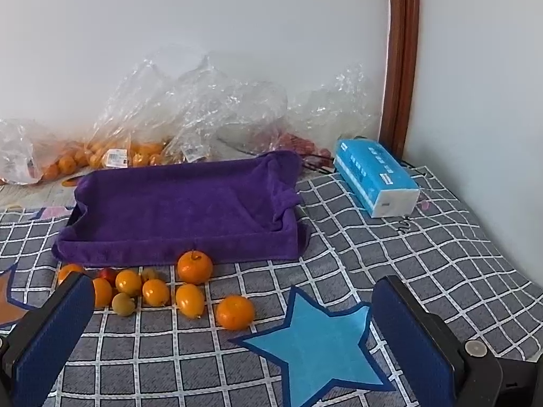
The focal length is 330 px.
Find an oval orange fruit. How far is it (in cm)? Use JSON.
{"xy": [193, 265], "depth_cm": 37.7}
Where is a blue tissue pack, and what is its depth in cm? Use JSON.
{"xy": [377, 178], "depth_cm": 46.2}
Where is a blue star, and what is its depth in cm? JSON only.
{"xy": [317, 349], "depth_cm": 29.8}
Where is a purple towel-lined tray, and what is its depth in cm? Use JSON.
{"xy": [228, 210], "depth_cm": 50.7}
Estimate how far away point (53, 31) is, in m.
0.573
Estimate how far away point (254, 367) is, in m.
0.284
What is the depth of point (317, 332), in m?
0.316
